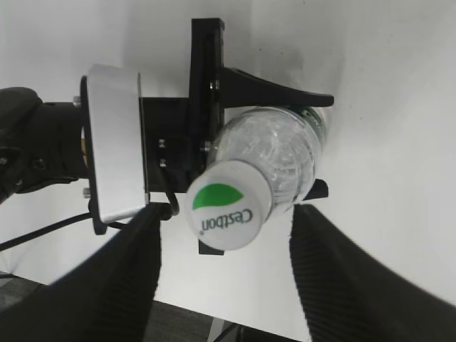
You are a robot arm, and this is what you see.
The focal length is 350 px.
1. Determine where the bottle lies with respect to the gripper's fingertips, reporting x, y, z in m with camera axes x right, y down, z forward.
(0.022, -0.029, 0.040)
